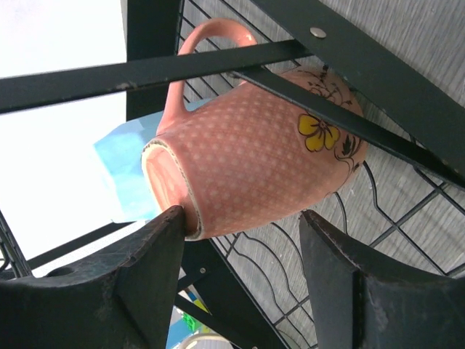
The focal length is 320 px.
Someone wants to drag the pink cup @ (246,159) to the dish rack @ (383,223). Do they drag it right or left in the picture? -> Right
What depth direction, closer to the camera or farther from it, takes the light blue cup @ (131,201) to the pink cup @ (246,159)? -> Closer
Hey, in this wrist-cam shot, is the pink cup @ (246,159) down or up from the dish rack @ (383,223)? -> Up
